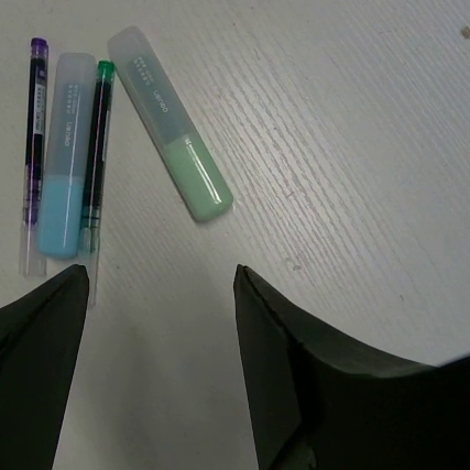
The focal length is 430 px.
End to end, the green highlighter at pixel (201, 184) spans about 120 millimeters.
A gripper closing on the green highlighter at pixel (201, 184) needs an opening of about 23 millimeters.
